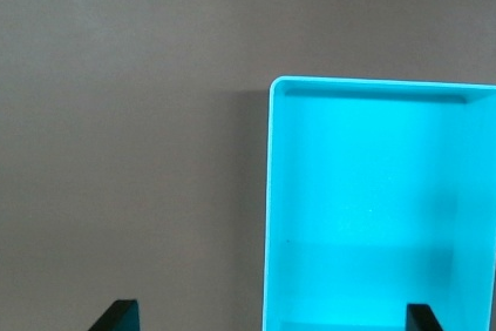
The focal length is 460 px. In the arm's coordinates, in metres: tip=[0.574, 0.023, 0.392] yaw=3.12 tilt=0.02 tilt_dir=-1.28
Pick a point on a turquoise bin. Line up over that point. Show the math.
Turquoise bin: at (386, 169)
Going straight down, the gripper lands at: (296, 165)
Offset right in the image ≈ 0.110 m
Offset up in the image ≈ -0.007 m
Image right, in the arm's axes = (cos(yaw), sin(yaw)) = (cos(3.12), sin(3.12)) = (-1.000, 0.022)
Image up, in the arm's axes = (-sin(yaw), cos(yaw)) = (-0.022, -1.000)
Move = offset right × image right + offset up × image up = 0.110 × (-1.000, 0.022) + (-0.007) × (-0.022, -1.000) = (-0.110, 0.009) m
Goal = tip + move = (0.574, 0.023) + (-0.110, 0.009) = (0.464, 0.032) m
Distance to move = √((-0.110)² + 0.009²) = 0.110 m
Lined up before the move (within 0.02 m)? 0.110 ≥ 0.02, so no
